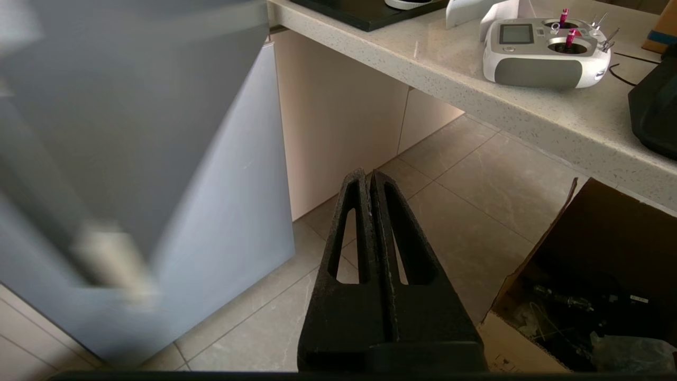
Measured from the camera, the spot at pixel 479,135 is 1.78m away.
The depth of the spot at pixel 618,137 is 0.40m.
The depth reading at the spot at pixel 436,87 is 0.51m.
